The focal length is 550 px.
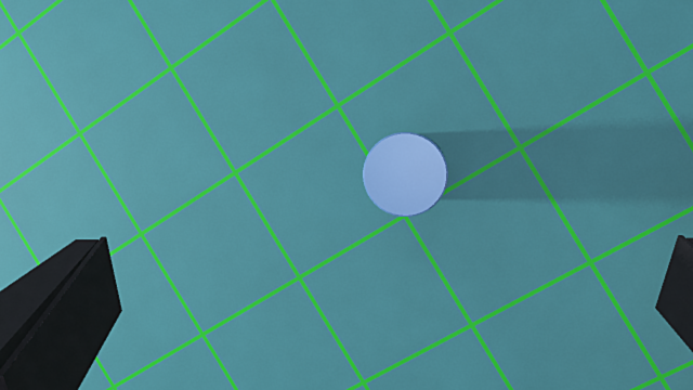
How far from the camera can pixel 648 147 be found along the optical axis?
18.8 centimetres

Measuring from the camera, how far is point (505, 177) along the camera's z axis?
0.647ft

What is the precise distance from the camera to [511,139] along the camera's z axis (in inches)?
7.70

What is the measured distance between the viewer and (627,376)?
7.76 inches

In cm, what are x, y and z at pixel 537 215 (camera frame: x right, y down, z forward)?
(6.9, 0.7, 19.7)

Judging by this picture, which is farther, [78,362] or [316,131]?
[316,131]

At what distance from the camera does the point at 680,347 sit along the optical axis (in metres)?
0.193

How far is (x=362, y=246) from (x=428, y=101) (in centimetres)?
6.0

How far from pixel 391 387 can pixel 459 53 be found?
129 mm

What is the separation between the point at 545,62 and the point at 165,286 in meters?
0.170

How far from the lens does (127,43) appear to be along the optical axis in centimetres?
21.6

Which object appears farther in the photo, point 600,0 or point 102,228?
point 102,228

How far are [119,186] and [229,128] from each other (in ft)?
0.174

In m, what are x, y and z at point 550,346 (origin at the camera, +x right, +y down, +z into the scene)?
(0.075, 0.055, 0.200)

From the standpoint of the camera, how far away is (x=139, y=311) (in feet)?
0.744

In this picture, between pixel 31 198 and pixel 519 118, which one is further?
pixel 31 198

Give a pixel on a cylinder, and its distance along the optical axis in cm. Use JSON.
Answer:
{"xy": [405, 173], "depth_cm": 15.6}

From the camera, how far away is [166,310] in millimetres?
225
